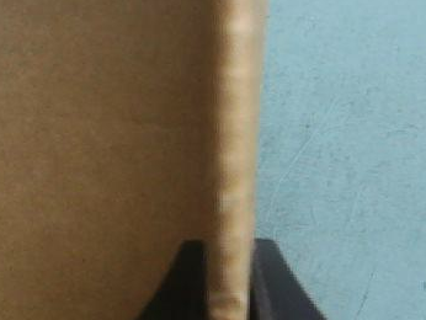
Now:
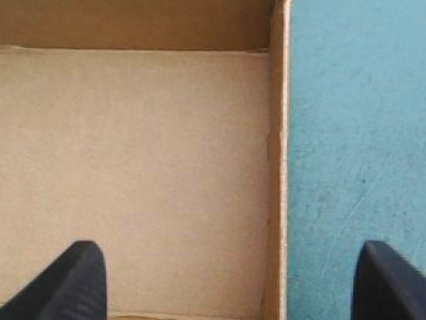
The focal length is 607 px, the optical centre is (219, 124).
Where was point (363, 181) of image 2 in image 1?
[307, 126]
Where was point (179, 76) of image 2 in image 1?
hidden
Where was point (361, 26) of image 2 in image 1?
out of view
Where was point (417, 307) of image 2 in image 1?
on the gripper
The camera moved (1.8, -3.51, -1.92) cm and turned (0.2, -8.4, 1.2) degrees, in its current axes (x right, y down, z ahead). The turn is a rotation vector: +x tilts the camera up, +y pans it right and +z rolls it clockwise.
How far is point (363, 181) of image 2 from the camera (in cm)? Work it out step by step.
In image 1: (307, 126)
Lens distortion: small
Corrected for the turn = (307, 126) rotated by (-0.2, 8.4, -1.2) degrees = (401, 125)
Parallax in y = 125 − 181 = -56 px
Pixels from centre = 125 − 124 = 1 px
Depth = (focal length × move down − pixels from centre × move ahead) / parallax = (607 × (-3.51) − 1 × (-1.92)) / (-56) = (-2130.57 − (-1.92)) / (-56) = -2128.65 / (-56) = 38.0 cm
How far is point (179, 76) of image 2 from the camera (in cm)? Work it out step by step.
In image 1: hidden, so can't triangulate
Estimated depth ≈ 41.5 cm
